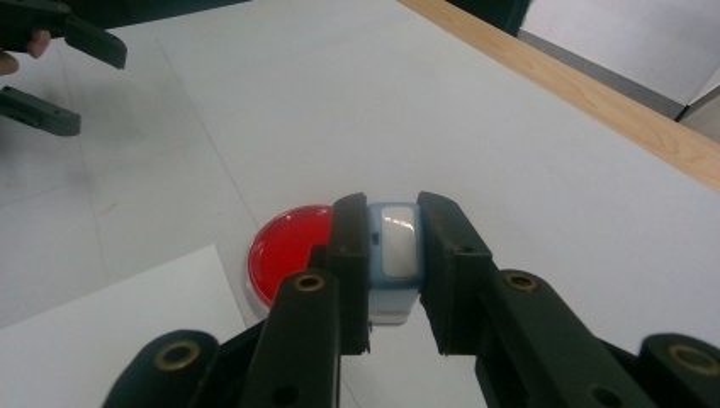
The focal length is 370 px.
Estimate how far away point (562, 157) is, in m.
0.288
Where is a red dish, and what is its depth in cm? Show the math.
Position in the image: (289, 249)
Opposite edges: (251, 282), (322, 204)
Apparent size = √((322 - 251)² + (282 - 204)²) = 105 px
Actual size ≈ 6.5 cm
Depth = focal length · actual size / apparent size = 370 · 6.5 / 105 = 22.9 cm
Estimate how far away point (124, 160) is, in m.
0.281
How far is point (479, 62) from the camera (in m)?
0.382
